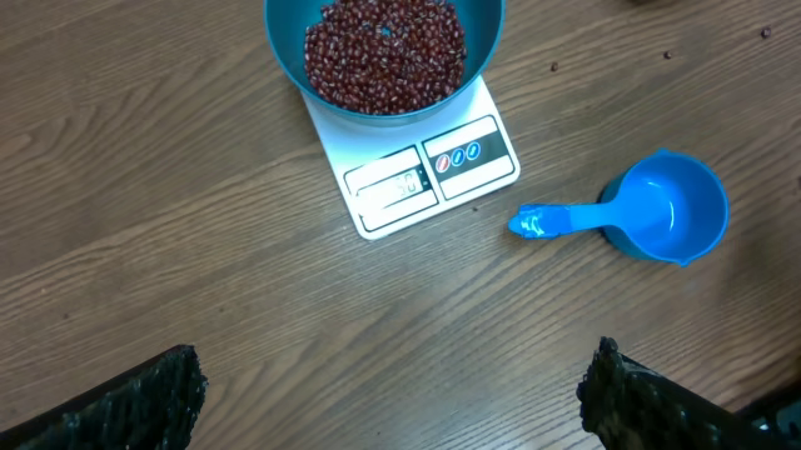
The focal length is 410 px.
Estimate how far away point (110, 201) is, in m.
0.368
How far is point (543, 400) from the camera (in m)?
0.347
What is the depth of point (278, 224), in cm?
36.6
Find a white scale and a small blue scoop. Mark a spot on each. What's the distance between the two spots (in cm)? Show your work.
White scale: at (413, 169), depth ≈ 35.3 cm
Small blue scoop: at (660, 213), depth ≈ 36.5 cm
Gap in the image plane ≈ 22.7 cm
Depth gap = 36.5 - 35.3 = 1.2 cm
Distance = √(gap in the image plane² + depth gap²) = √(22.7² + 1.2²) = 22.7 cm
